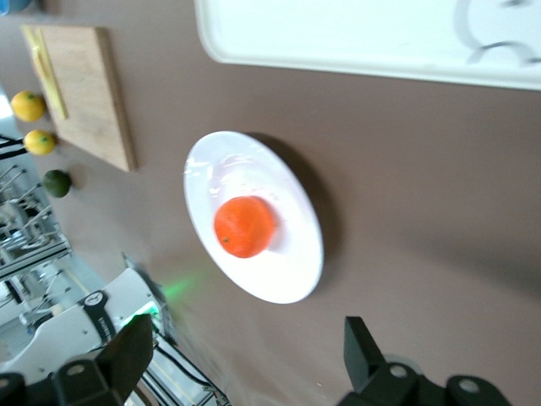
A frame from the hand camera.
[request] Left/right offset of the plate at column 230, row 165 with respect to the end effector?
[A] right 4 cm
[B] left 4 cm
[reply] [B] left 4 cm
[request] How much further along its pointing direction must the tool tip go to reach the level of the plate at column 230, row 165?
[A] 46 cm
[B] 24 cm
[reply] [B] 24 cm
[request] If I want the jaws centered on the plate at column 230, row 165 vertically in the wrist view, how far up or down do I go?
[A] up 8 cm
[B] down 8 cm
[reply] [A] up 8 cm
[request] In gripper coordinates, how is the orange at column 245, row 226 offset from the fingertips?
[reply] left 2 cm, up 1 cm, forward 20 cm
